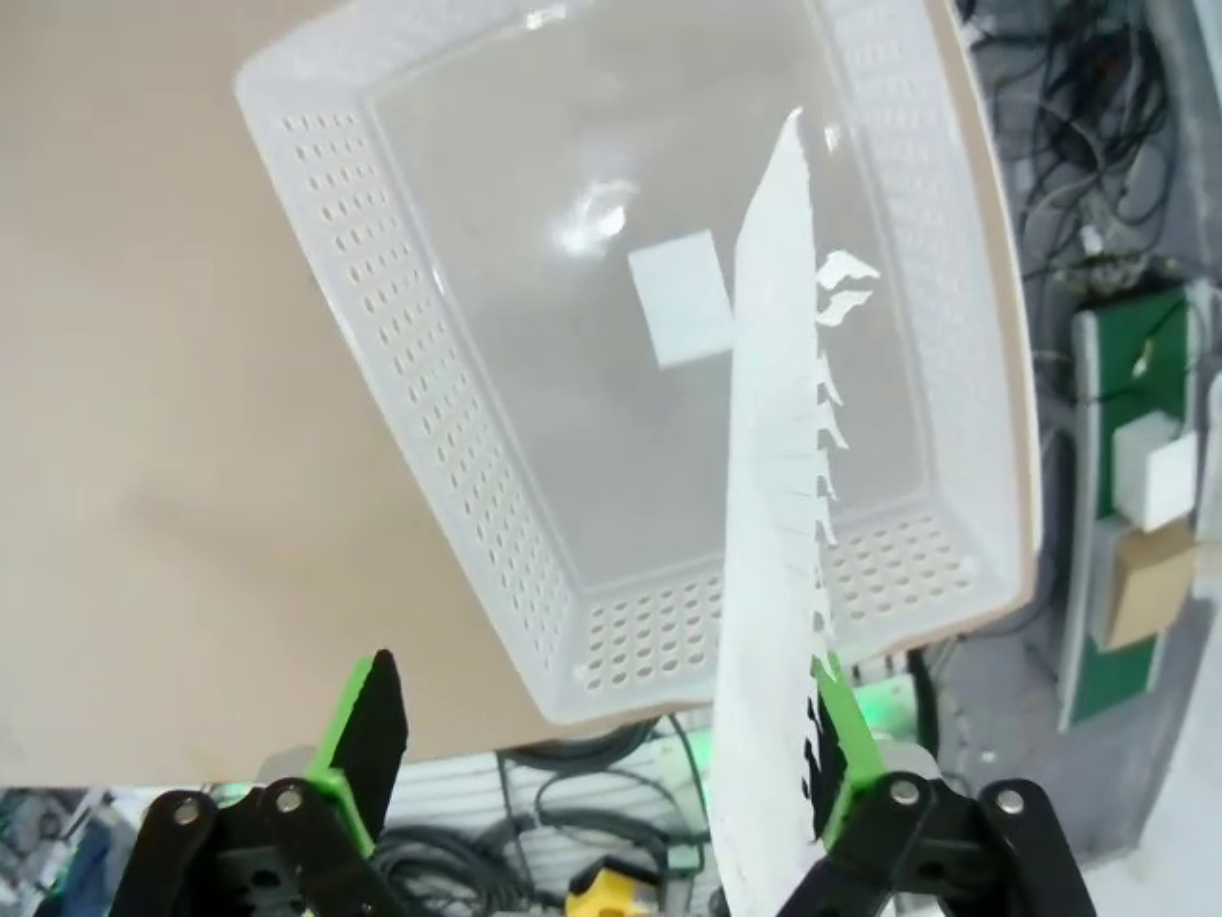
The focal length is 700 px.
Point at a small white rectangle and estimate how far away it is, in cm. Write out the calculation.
Position in the image: (678, 297)
Edges: (667, 241), (702, 358)
Span in the image = sqrt((702 - 667)^2 + (358 - 241)^2) = 122 px
Real span ≈ 5.2 cm
Distance = focal length * real span / span in the image = 700 * 5.2 / 122 = 29.8 cm
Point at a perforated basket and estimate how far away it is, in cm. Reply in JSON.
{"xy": [478, 478], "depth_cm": 27.6}
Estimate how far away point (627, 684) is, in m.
0.294
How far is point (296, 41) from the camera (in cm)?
17.4
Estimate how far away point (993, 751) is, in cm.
162.1
